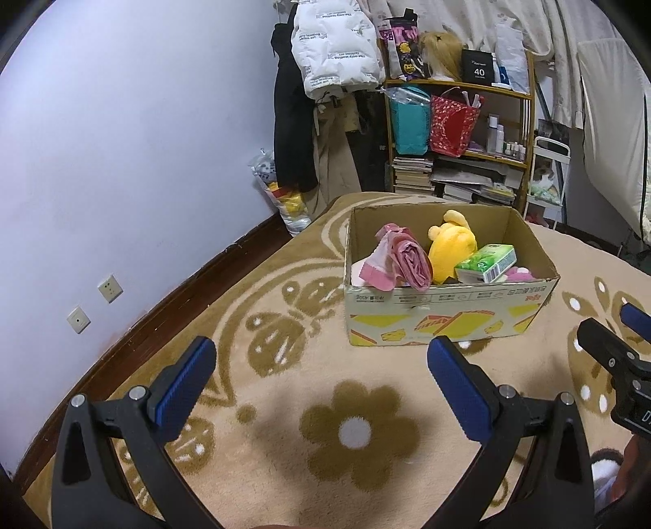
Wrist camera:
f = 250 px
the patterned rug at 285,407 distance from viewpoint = 24 cm
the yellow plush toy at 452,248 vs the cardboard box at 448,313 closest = the cardboard box
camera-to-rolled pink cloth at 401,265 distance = 19 cm
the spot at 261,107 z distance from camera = 108 cm
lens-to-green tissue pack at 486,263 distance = 25 cm
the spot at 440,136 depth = 88 cm
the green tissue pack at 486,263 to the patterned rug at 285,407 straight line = 28 cm
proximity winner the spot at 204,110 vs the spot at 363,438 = the spot at 363,438
